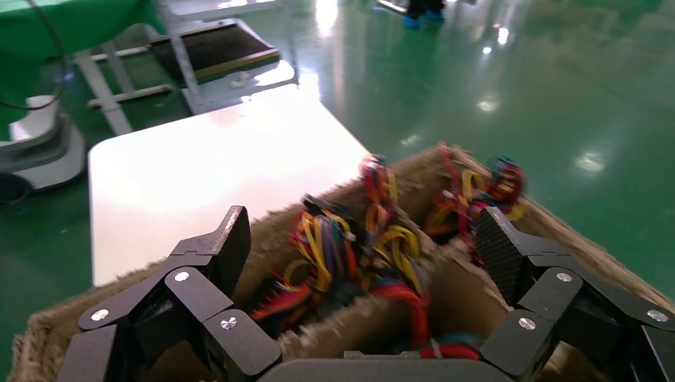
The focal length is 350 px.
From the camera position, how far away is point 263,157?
80.7 cm

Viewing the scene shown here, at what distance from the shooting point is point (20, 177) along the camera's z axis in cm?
154.4

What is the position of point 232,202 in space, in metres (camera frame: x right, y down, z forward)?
(-0.220, 0.016, 0.707)

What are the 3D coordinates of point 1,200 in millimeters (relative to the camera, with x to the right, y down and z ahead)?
(-1551, 28, 1580)

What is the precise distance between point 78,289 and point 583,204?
2.138 meters

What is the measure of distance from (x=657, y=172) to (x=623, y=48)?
1.598 metres

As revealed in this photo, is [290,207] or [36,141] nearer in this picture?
[290,207]

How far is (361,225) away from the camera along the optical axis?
302 mm

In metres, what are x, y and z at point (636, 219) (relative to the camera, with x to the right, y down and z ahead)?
(1.283, 0.106, 1.488)

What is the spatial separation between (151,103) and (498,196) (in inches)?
95.08

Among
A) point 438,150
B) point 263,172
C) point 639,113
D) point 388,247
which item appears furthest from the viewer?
point 639,113

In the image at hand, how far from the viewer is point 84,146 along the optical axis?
6.080 feet

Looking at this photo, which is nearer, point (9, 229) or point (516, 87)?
point (9, 229)

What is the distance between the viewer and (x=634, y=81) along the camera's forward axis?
2.327 meters

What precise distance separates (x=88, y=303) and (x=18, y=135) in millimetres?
1734

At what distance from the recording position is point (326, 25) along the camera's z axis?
3.150m

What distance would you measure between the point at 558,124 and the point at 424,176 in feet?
6.694

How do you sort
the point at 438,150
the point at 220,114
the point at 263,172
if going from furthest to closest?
the point at 220,114 > the point at 263,172 > the point at 438,150

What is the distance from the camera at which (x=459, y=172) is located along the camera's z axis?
0.363 metres

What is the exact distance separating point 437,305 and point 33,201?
80.84 inches

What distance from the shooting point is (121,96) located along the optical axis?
2189 millimetres

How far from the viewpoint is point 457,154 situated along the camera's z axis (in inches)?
14.25

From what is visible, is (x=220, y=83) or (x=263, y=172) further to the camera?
(x=220, y=83)
